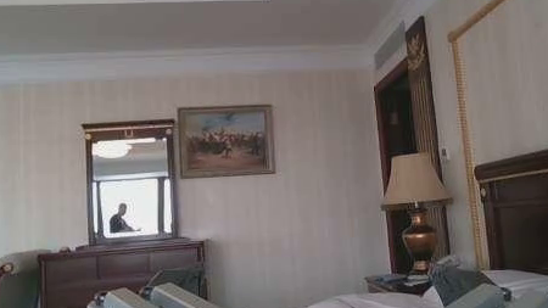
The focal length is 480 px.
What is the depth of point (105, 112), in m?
3.96
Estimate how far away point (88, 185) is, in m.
3.83
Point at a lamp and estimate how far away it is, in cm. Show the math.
Location: (415, 184)
Opposite edges: (405, 248), (426, 154)
Size in the image = √((426 - 405)² + (248 - 154)²) = 96 px
Real size ≈ 57.8 cm
Distance = focal length × real size / size in the image = 480 × 57.8 / 96 = 289.0 cm
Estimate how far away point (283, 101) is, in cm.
417.9
